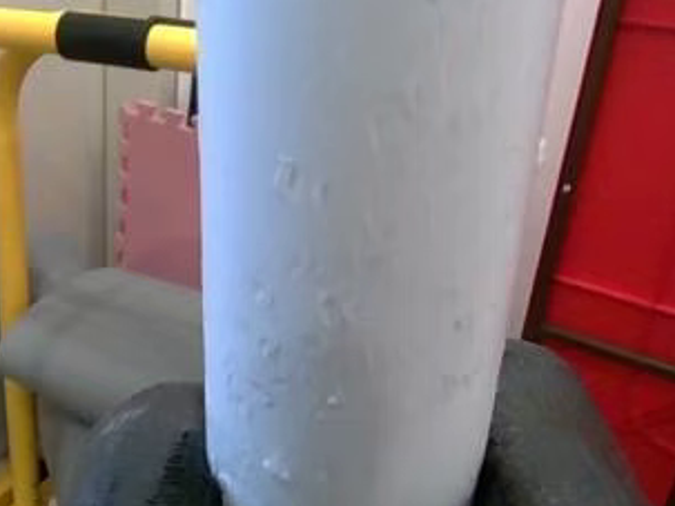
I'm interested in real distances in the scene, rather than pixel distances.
From the spot at pixel [578, 217], how far is the spot at pixel [502, 241]? Tell me briefly. -> 95.9 centimetres or so.
what depth is the spot at pixel [569, 337] at
Answer in a sentence. -> It's roughly 101.4 centimetres from the lens.
Checking: how far is the spot at pixel [3, 219] from the spot at pixel [464, 99]? Tell me briefly. -> Around 104.2 centimetres.
How far does the spot at pixel [455, 344] sit from the spot at pixel [569, 337]? Tell me briefly. -> About 98.5 centimetres apart.
What is the depth value of the spot at pixel [96, 375]? Tell me briefly. -> 102.6 centimetres or so.
quick q: the spot at pixel [578, 217] under 46 centimetres from the cam? Yes or no? -> no
